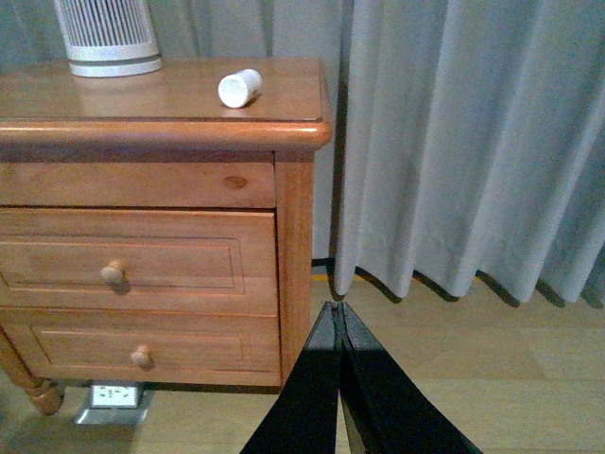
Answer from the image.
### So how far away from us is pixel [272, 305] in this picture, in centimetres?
47.1 cm

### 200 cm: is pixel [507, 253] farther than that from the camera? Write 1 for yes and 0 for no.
0

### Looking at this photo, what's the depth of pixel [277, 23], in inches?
25.3 in

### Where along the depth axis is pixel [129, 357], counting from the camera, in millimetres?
537 mm

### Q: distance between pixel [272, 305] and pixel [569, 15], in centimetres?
62.7 cm

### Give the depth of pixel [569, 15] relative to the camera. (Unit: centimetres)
57.5 cm

